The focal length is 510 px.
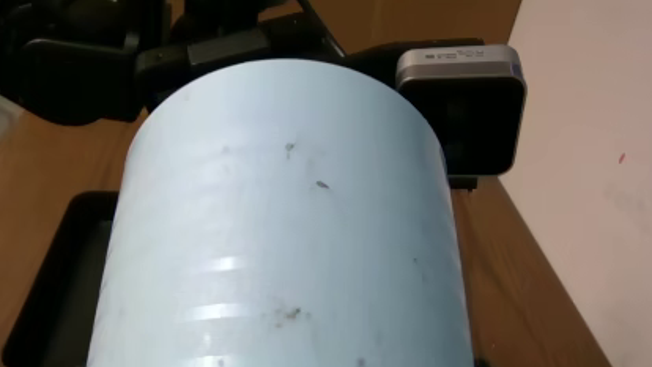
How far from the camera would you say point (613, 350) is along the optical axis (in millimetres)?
550

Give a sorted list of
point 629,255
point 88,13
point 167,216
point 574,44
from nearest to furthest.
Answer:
point 167,216 → point 88,13 → point 629,255 → point 574,44

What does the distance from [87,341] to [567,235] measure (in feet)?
1.858

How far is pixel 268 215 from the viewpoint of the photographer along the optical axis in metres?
0.079

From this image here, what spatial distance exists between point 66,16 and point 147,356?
7.91 inches

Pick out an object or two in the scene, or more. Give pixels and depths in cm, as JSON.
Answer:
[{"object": "cup", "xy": [287, 300], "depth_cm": 7.2}]

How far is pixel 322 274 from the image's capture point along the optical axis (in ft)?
0.248

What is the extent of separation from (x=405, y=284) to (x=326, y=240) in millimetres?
15

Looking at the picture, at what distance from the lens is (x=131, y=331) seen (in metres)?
0.074

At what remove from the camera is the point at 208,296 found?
72 mm

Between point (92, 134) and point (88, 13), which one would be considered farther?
point (92, 134)

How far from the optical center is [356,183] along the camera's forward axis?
0.284 feet

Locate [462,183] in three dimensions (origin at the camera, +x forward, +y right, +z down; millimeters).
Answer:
(209, 53, 0)

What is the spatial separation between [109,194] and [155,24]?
0.442 metres

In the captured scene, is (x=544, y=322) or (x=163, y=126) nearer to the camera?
(x=163, y=126)

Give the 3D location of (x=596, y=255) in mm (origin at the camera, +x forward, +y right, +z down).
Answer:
(600, 298, 82)

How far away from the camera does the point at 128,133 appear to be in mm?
847

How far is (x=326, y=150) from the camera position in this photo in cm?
8.8
